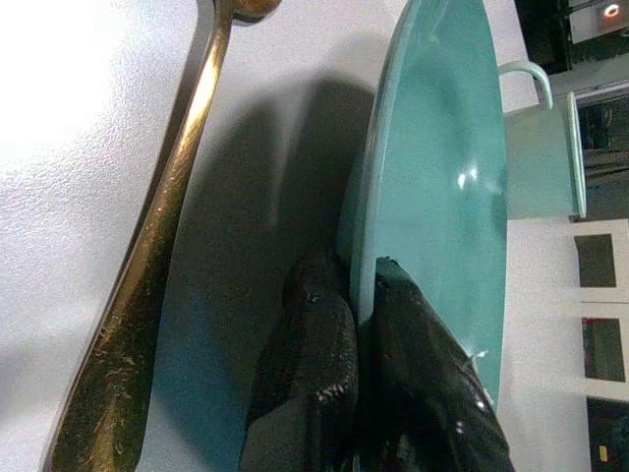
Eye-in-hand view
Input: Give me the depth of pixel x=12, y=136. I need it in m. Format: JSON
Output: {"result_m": 0.072}
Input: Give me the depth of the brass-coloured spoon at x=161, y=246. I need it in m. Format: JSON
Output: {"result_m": 0.090}
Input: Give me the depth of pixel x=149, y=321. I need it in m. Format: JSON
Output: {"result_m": 0.088}
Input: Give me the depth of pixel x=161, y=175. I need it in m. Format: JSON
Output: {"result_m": 0.094}
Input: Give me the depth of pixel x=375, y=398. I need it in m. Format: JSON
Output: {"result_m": 0.065}
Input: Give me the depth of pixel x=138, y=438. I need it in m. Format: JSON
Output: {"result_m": 0.085}
